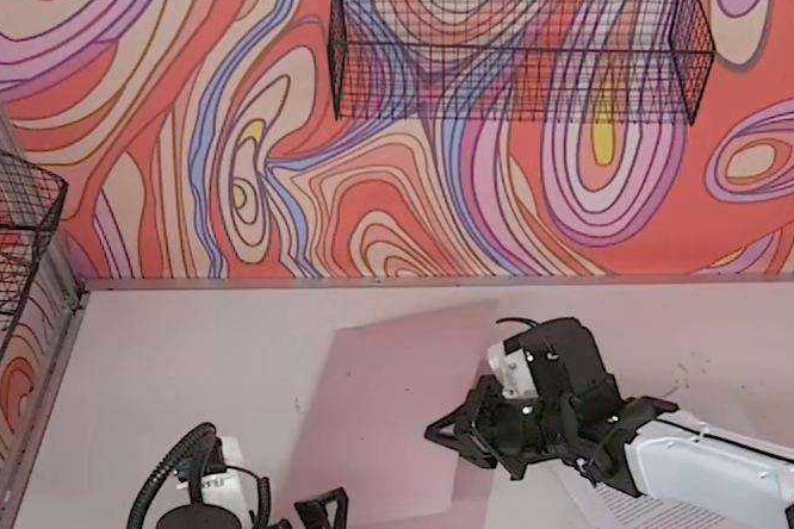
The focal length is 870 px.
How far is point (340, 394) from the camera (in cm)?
110.9
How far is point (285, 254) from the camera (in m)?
1.25
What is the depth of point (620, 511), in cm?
99.8
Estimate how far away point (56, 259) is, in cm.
120.4
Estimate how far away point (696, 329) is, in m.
1.23
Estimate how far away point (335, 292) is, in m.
1.27
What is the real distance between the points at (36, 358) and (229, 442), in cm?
62.5
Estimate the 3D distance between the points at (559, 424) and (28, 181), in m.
0.58
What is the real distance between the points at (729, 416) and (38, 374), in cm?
91.5
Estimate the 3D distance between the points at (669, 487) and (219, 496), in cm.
35.6
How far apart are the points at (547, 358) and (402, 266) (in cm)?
53.5
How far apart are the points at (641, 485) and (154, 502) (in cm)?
37.9
